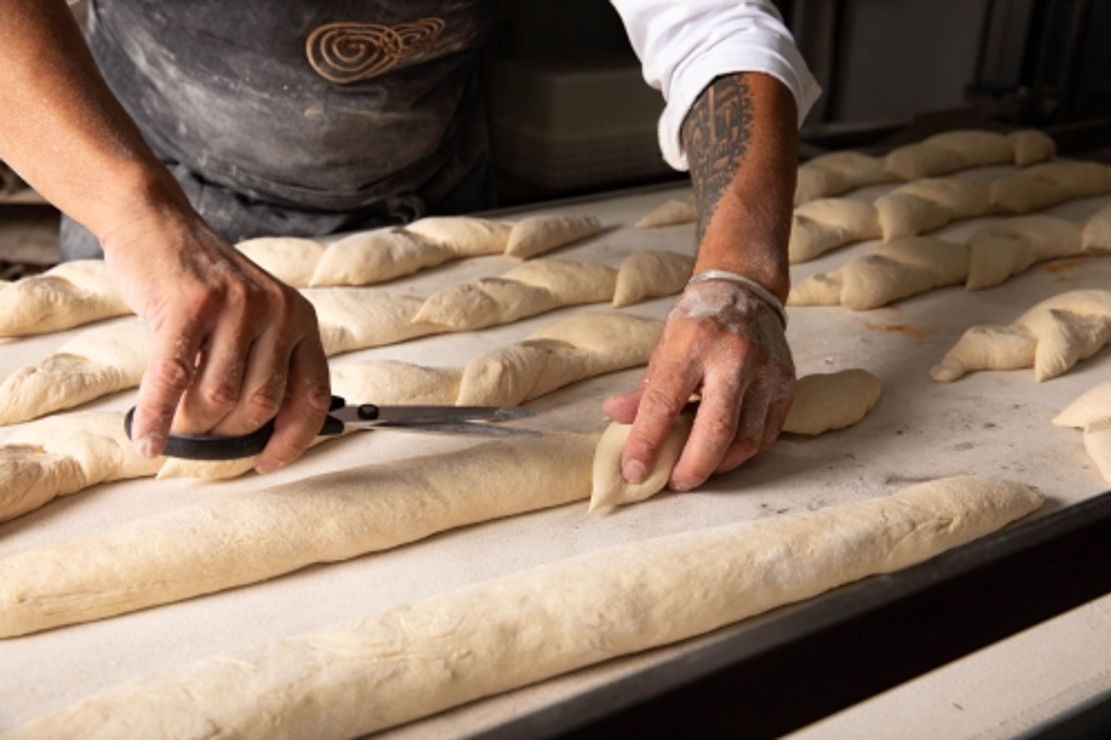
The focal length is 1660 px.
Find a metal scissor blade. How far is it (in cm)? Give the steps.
Position in the image: (425, 414)
Edge pixels: (332, 414), (534, 414)
Span in pixels = 534 − 332 = 202 px
Physical span ≈ 10.3 cm
Distance = focal length × physical span ÷ span in pixels = 1660 × 10.3 ÷ 202 = 84.6 cm
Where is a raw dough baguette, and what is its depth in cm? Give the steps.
Position in the image: (536, 621)
Edge pixels: (12, 736), (1043, 496)
Span in pixels = √((1043 − 12)² + (736 − 496)²) = 1059 px
Physical span ≈ 48.8 cm
Distance = focal length × physical span ÷ span in pixels = 1660 × 48.8 ÷ 1059 = 76.5 cm
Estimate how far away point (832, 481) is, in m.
0.906
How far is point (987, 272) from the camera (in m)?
1.166
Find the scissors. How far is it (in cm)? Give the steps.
Position in the image: (347, 423)
Edge pixels: (129, 436), (534, 414)
Span in pixels = √((534 − 129)² + (436 − 414)²) = 406 px
Physical span ≈ 20.5 cm
Distance = focal length × physical span ÷ span in pixels = 1660 × 20.5 ÷ 406 = 83.8 cm
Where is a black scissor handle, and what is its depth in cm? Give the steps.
Position in the image: (232, 443)
Edge pixels: (127, 436), (343, 425)
Span in pixels = √((343 − 127)² + (436 − 425)²) = 216 px
Physical span ≈ 10.1 cm
Distance = focal length × physical span ÷ span in pixels = 1660 × 10.1 ÷ 216 = 77.6 cm
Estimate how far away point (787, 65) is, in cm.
100.2
